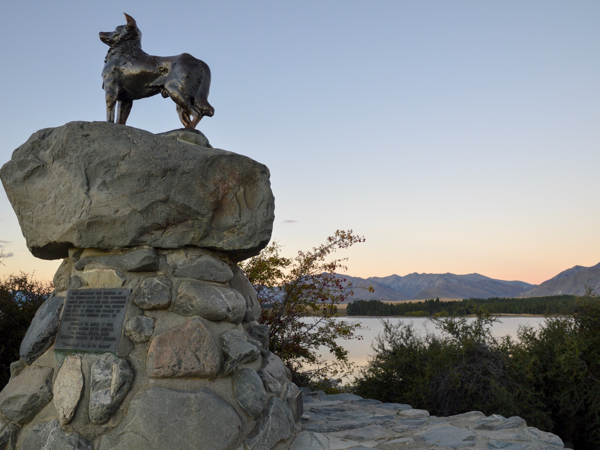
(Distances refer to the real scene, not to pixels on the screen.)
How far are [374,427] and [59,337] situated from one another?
3.19 metres

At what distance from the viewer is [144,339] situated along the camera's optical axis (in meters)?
3.42

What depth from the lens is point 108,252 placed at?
3788 mm

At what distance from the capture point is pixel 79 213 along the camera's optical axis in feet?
11.9

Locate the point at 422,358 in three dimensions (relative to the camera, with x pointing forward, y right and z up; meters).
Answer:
(7.52, 2.07, -2.25)

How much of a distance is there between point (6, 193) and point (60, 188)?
28.9 inches

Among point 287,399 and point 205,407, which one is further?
point 287,399

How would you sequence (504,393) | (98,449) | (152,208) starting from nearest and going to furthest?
1. (98,449)
2. (152,208)
3. (504,393)

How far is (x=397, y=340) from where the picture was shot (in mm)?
7835

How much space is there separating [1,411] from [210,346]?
1.72 metres

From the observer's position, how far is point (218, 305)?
11.9 feet

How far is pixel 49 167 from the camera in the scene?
3.82m

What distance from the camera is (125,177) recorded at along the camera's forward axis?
365 centimetres

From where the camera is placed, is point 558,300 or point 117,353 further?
point 558,300

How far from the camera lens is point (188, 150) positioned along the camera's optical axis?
3.85 meters

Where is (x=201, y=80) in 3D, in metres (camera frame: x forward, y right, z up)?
(4.47, -0.98, 1.44)

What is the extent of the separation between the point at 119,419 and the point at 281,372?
141 cm

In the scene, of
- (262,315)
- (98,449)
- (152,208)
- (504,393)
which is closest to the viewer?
(98,449)

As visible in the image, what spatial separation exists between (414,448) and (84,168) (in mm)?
3773

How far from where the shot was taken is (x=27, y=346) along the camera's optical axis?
12.2ft

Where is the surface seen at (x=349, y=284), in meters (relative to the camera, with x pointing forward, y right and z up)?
(8.46, 0.93, -1.13)

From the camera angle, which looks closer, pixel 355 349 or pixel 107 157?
pixel 107 157

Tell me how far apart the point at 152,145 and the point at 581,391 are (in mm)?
7000
